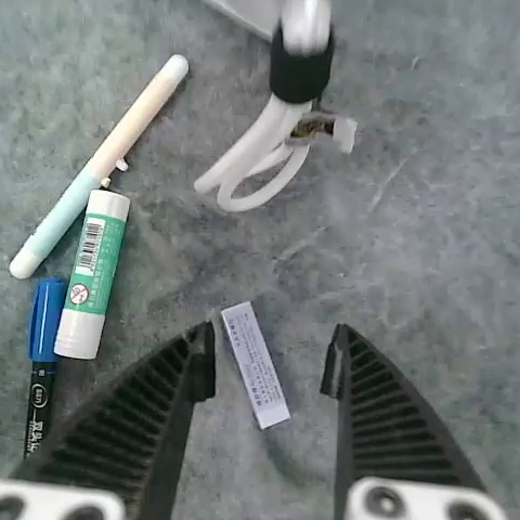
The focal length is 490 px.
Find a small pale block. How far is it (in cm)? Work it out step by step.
Position in the image: (255, 364)
Endpoints: (235, 306), (275, 424)
Size in the image = sqrt((275 - 235)^2 + (424 - 306)^2) = 125 px
Actual size ≈ 6.3 cm
Distance from the camera = focal length * actual size / size in the image = 490 * 6.3 / 125 = 24.7 cm
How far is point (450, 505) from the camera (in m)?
0.075
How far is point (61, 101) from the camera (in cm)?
28.2
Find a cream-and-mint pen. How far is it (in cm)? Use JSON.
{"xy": [104, 161], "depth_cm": 26.4}
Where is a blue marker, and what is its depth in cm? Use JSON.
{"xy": [41, 368], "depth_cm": 24.0}
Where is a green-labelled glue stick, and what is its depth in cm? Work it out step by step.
Position in the image: (93, 273)
Endpoints: (73, 358), (111, 192)
Size in the image = sqrt((111 - 73)^2 + (358 - 192)^2) = 170 px
Actual size ≈ 8.5 cm
Distance from the camera = focal length * actual size / size in the image = 490 * 8.5 / 170 = 24.5 cm
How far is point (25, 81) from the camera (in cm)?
28.3
